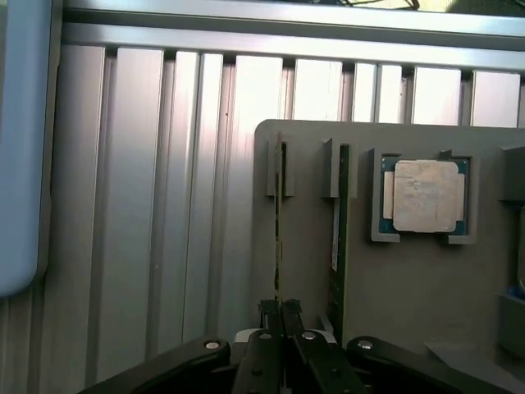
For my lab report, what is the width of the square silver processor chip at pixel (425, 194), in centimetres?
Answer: 4.0
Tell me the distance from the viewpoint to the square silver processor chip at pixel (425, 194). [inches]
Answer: 7.6
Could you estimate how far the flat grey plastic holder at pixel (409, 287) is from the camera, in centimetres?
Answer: 20.7
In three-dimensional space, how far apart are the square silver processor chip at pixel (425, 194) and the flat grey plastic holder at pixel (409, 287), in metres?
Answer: 0.061
